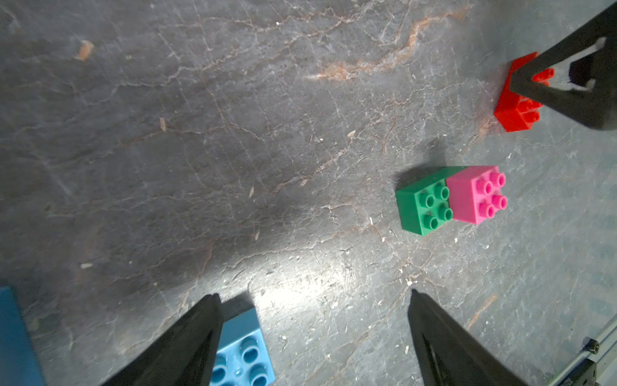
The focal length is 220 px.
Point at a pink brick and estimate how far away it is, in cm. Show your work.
Location: (476, 200)
Edges: (449, 198), (500, 191)
Span in the image = sqrt((500 - 449)^2 + (198 - 191)^2) = 51 px
Actual span ≈ 3.6 cm
Depth = focal length * actual span / span in the image = 220 * 3.6 / 51 = 15.5 cm
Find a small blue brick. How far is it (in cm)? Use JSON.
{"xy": [243, 365], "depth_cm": 11.0}
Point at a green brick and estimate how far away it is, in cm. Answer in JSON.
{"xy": [423, 217], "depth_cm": 15.6}
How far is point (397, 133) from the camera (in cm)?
16.6
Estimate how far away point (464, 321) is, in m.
0.213
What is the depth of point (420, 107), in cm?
17.4
